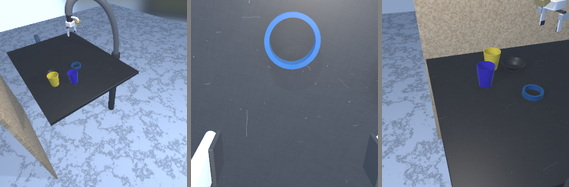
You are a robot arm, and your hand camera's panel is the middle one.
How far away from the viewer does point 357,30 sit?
386 millimetres

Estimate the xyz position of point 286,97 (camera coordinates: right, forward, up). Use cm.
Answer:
(0.3, 43.0, -0.7)

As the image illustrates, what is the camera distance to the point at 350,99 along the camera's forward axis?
43.4cm

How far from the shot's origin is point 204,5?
36.6 centimetres

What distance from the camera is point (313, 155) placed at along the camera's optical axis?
0.483 meters

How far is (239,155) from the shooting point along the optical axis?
1.580ft

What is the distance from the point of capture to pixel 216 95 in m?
0.427

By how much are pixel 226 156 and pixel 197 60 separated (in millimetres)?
217

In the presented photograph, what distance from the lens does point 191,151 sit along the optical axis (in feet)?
1.560

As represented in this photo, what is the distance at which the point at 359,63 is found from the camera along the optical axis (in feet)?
1.338

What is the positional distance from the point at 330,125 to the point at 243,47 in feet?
0.747

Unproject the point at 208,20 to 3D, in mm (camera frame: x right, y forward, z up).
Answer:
(-128, 375, 123)

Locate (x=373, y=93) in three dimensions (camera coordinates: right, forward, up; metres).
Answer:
(0.167, 0.430, 0.000)

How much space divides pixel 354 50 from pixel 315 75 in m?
0.080

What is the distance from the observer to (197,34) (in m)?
0.384
